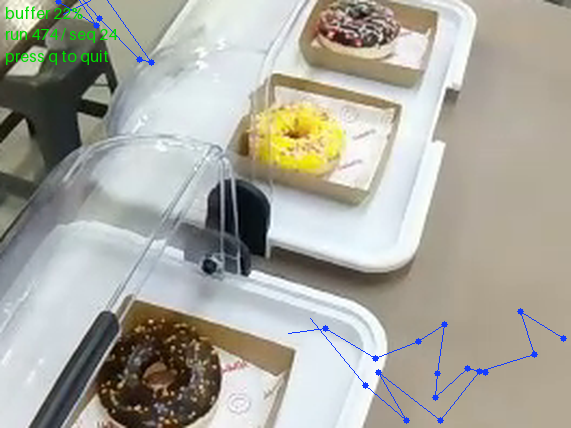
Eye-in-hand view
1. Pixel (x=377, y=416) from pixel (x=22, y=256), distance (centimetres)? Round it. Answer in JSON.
{"answer_cm": 32}
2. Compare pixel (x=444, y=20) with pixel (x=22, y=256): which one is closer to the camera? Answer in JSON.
{"answer": "pixel (x=22, y=256)"}
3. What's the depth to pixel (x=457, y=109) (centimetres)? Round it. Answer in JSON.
{"answer_cm": 83}
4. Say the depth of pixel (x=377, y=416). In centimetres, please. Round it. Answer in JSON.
{"answer_cm": 58}
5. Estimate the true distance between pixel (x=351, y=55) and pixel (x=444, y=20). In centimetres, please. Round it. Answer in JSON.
{"answer_cm": 15}
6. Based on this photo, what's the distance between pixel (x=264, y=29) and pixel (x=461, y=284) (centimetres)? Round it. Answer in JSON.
{"answer_cm": 28}
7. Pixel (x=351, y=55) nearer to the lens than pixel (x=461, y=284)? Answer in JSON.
{"answer": false}
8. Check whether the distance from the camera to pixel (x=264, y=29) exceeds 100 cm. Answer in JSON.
{"answer": false}
